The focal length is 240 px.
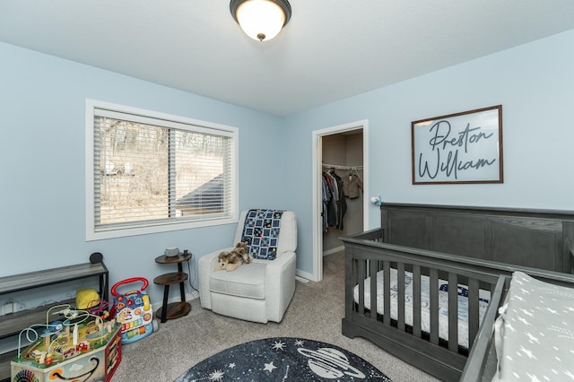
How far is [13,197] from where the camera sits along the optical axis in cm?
179

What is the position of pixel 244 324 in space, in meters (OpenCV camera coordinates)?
(-0.39, 1.21, 2.19)

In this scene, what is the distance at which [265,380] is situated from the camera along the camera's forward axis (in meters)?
1.54

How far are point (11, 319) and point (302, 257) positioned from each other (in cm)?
274

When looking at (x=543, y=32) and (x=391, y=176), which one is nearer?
(x=543, y=32)

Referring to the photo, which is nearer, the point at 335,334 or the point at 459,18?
the point at 459,18

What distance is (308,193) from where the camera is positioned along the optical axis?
10.8 ft

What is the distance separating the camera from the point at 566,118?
167cm

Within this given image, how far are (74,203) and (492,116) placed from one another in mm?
3536

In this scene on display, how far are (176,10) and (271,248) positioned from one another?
2254mm

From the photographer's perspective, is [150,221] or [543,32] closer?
[543,32]

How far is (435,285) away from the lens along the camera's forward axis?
1.56 meters

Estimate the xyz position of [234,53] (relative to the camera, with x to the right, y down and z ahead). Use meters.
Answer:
(-0.42, -1.10, 1.91)

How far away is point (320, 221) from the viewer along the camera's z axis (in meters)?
3.23

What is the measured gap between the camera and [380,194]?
260 cm

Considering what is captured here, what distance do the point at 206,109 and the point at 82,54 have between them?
1.15 metres

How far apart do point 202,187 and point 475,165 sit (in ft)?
9.15

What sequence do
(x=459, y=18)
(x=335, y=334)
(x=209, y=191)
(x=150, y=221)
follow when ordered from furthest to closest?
(x=209, y=191) > (x=150, y=221) > (x=335, y=334) > (x=459, y=18)

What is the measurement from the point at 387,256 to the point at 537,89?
5.44 feet

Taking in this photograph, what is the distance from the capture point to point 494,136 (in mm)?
1938

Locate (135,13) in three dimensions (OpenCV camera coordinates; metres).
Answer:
(-0.94, -1.10, 1.49)

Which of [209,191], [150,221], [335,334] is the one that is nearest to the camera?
[335,334]

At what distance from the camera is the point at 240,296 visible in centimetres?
220
